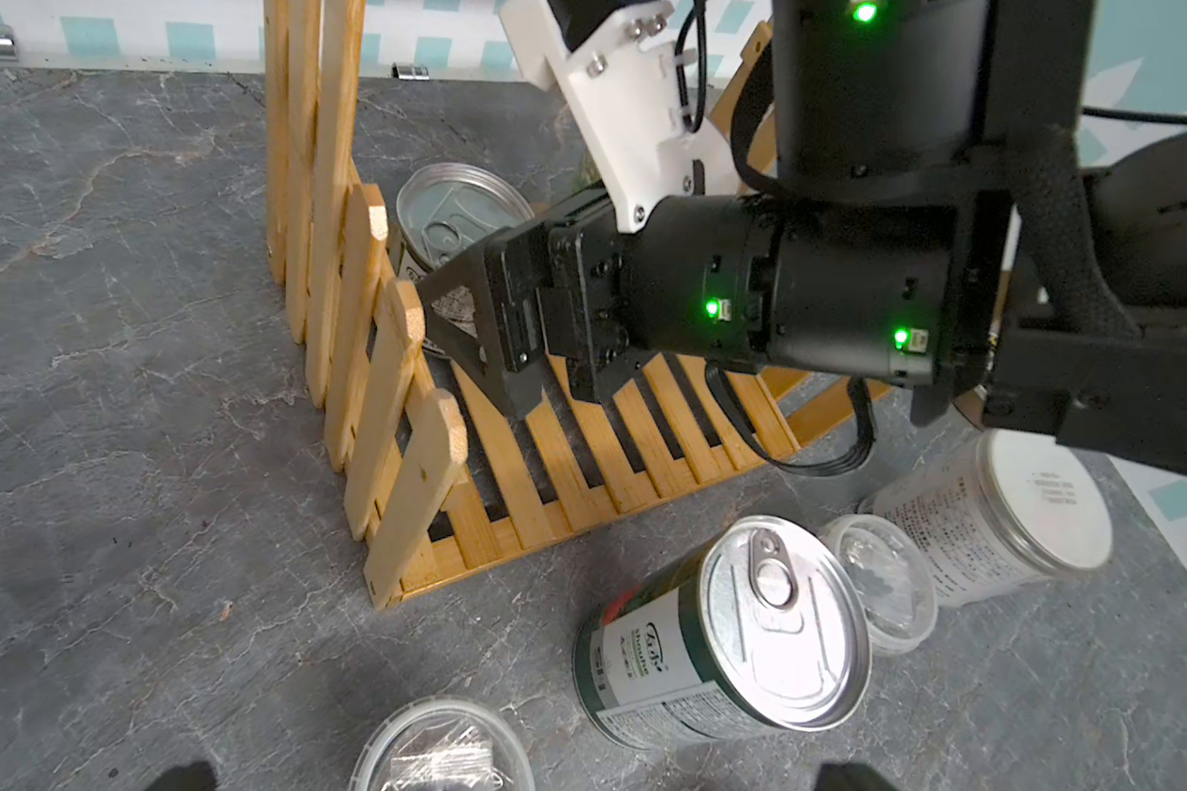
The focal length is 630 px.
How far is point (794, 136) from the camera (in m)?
0.169
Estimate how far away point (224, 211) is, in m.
0.375
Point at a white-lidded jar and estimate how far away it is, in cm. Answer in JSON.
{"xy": [999, 512], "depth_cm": 33.7}
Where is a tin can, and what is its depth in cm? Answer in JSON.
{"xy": [731, 649], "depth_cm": 22.4}
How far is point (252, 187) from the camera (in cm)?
38.8
